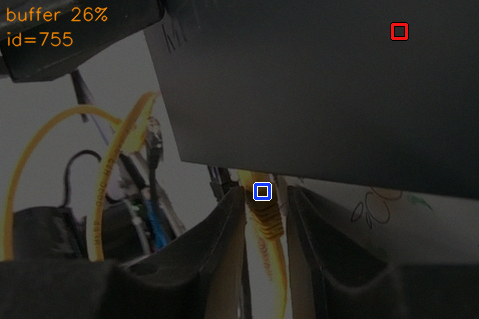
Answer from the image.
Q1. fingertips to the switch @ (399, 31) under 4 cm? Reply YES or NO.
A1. NO

